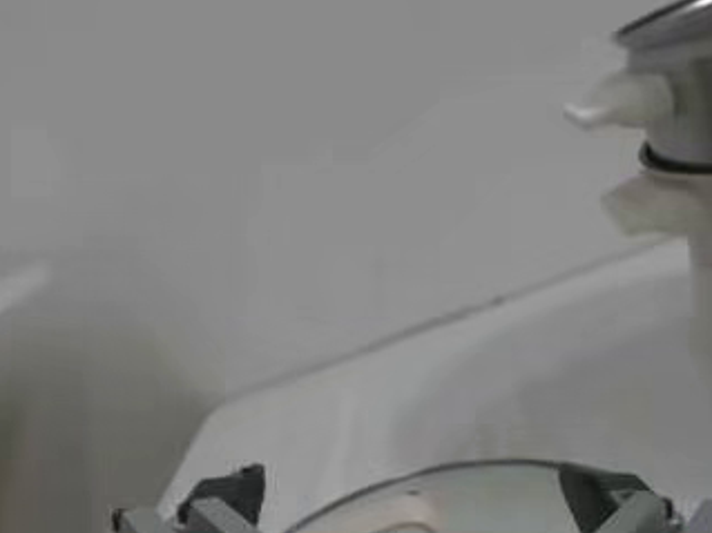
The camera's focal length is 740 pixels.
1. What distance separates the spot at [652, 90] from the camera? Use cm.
36.1 cm
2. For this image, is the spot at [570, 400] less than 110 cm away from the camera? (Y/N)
Y
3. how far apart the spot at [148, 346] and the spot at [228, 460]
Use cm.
20.0 cm
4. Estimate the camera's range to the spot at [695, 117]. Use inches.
13.7 in
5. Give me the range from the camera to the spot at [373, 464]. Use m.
0.525 m
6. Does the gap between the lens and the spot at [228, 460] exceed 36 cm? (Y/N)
Y
